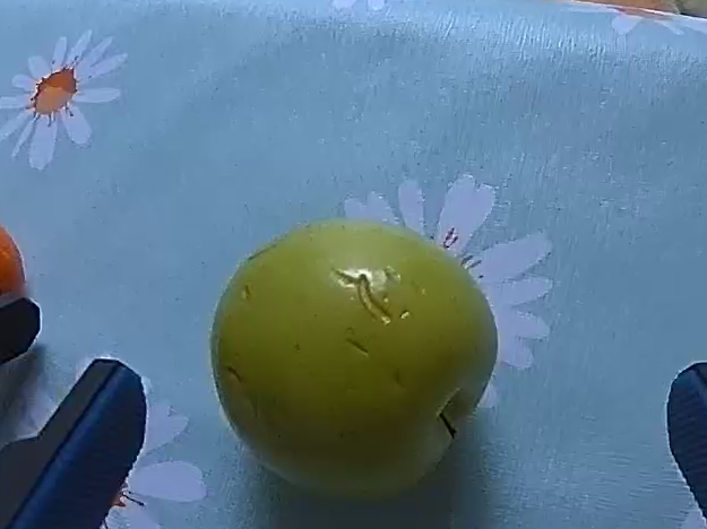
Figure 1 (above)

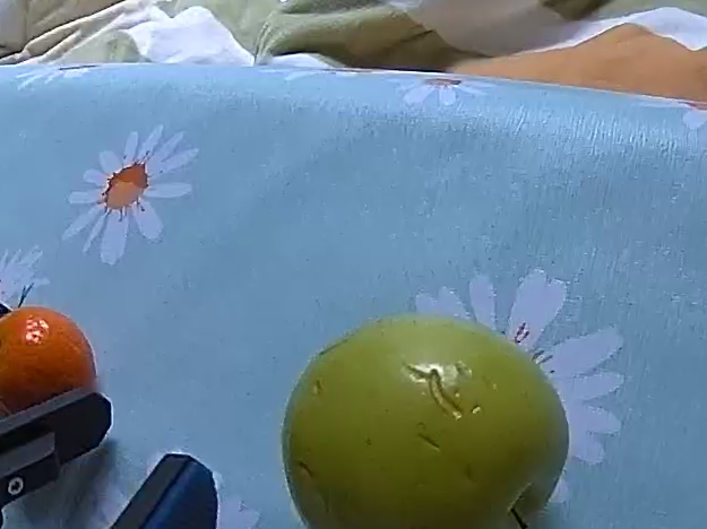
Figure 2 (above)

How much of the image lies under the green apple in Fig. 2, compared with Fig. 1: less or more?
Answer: Less
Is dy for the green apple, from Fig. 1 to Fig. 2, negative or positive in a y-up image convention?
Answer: Negative
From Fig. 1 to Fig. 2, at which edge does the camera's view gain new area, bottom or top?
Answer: Top
